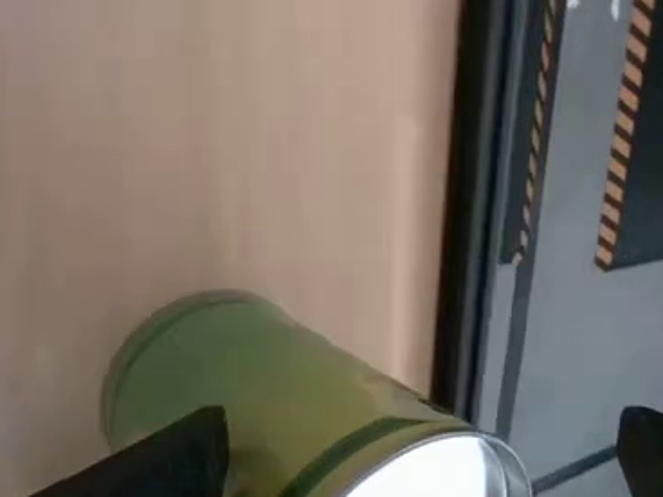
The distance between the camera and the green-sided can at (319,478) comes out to 10.4 centimetres.
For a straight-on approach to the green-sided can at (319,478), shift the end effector 2.1 centimetres left and 0.5 centimetres down.
